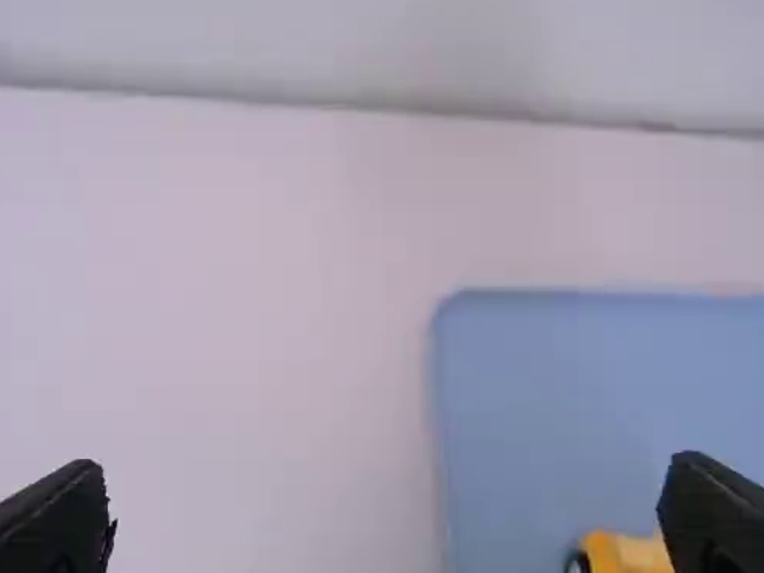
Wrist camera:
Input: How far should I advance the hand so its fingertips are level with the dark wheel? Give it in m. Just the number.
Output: 0.139
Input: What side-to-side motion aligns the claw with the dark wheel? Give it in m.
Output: 0.097 to the right
